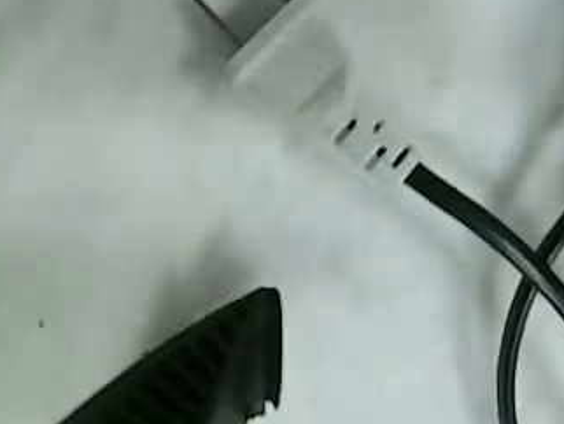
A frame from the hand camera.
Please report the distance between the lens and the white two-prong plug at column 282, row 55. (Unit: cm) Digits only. 15.4
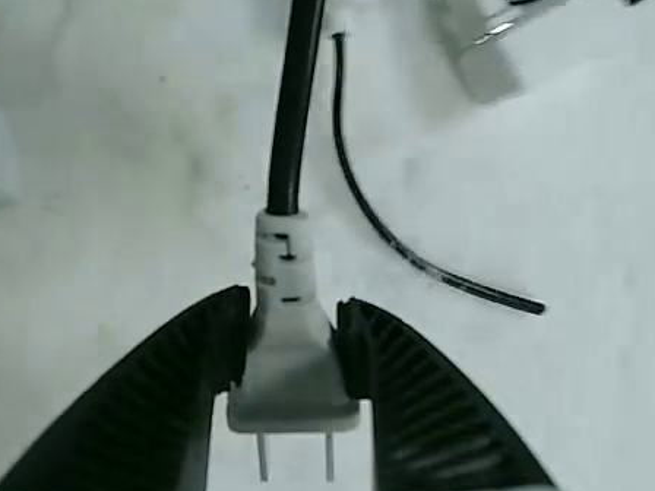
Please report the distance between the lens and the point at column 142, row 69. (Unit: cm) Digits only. 21.0
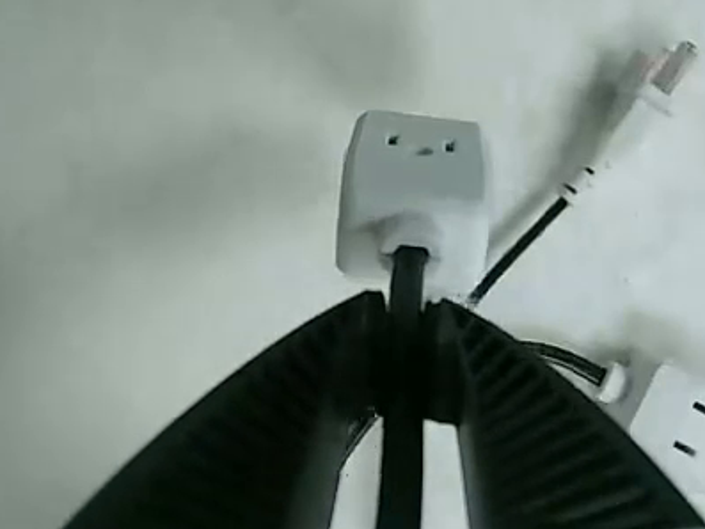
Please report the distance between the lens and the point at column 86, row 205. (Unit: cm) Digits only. 22.3
